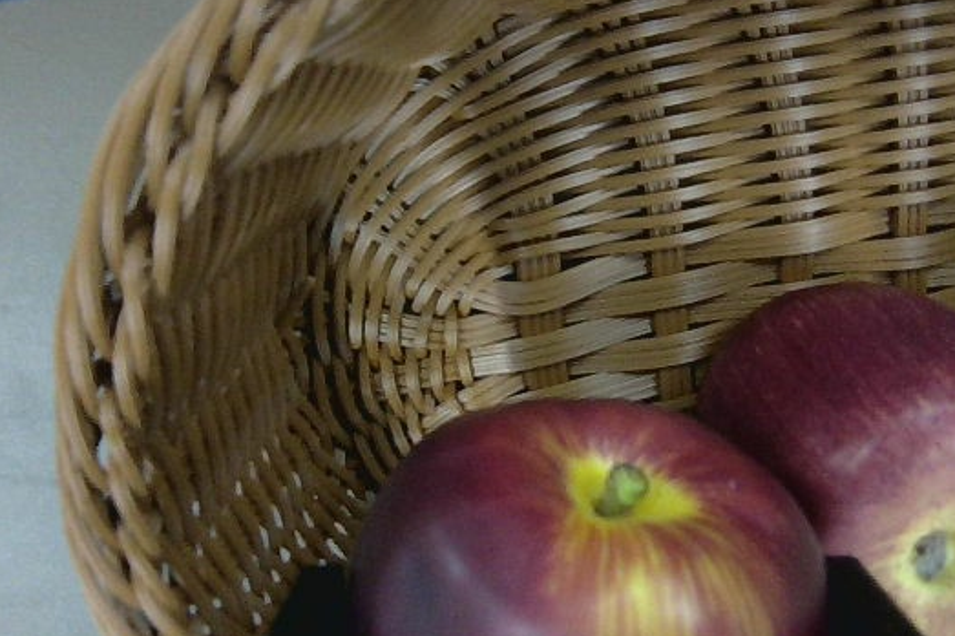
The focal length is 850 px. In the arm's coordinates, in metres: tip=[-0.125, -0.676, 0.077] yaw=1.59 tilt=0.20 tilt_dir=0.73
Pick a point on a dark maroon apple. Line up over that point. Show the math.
Dark maroon apple: at (590, 593)
Going straight down, the gripper lands at: (521, 432)
Error right in the image ≈ -0.005 m, ignoring height (the point only appears right of the landing spot because of the viewpoint)
Error up in the image ≈ 0.027 m, ignoring height (the point only appears below the landing spot because of the viewpoint)
Image right, in the arm's axes = (cos(yaw), sin(yaw)) = (cos(1.59), sin(1.59)) = (-0.019, 1.000)
Image up, in the arm's axes = (-sin(yaw), cos(yaw)) = (-1.000, -0.019)
Move = error right × image right + error up × image up = -0.005 × (-0.019, 1.000) + 0.027 × (-1.000, -0.019) = (-0.027, -0.006) m
Target = tip + move = (-0.125, -0.676) + (-0.027, -0.006) = (-0.152, -0.682) m
Length of the move = √((-0.027)² + (-0.006)²) = 0.028 m
Lined up before the move (within 0.02 m)? 0.028 ≥ 0.02, so no
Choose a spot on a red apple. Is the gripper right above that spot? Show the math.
Red apple: at (910, 455)
Going straight down, the gripper lands at: (521, 432)
Error right in the image ≈ 0.066 m
Error up in the image ≈ 0.021 m, ignoring height (the point only appears below the landing spot because of the viewpoint)
Image right, in the arm's axes = (cos(yaw), sin(yaw)) = (cos(1.59), sin(1.59)) = (-0.019, 1.000)
Image up, in the arm's axes = (-sin(yaw), cos(yaw)) = (-1.000, -0.019)
Move = error right × image right + error up × image up = 0.066 × (-0.019, 1.000) + 0.021 × (-1.000, -0.019) = (-0.022, 0.066) m
Target = tip + move = (-0.125, -0.676) + (-0.022, 0.066) = (-0.147, -0.610) m
Length of the move = √((-0.022)² + 0.066²) = 0.070 m
Lined up (within 0.02 m)? 0.070 ≥ 0.02, so no
